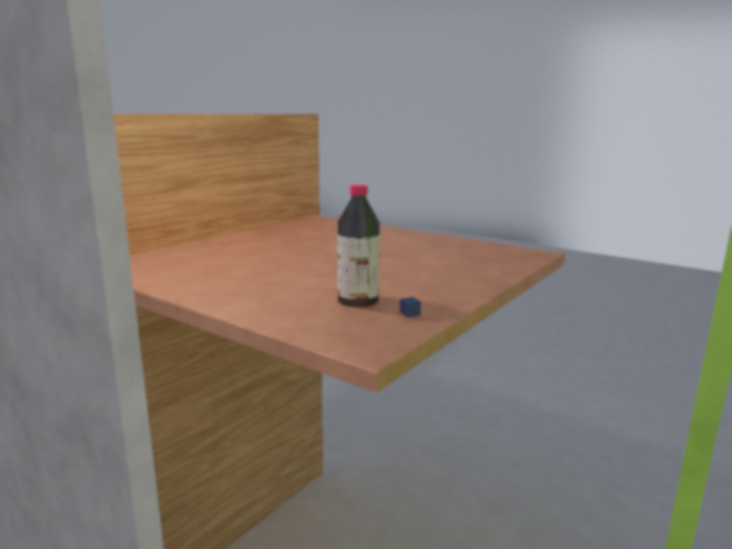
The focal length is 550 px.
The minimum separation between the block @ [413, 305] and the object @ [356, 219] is 53 millimeters.
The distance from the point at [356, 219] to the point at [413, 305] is 161 millimeters.
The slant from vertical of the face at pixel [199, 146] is 0°.
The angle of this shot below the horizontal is 17°.
